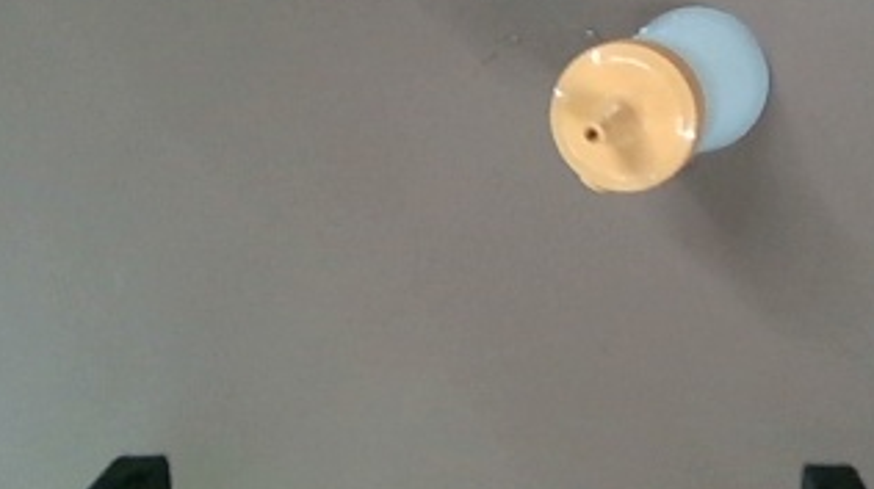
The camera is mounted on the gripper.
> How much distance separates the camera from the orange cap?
37.2 cm
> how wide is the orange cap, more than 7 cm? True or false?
false
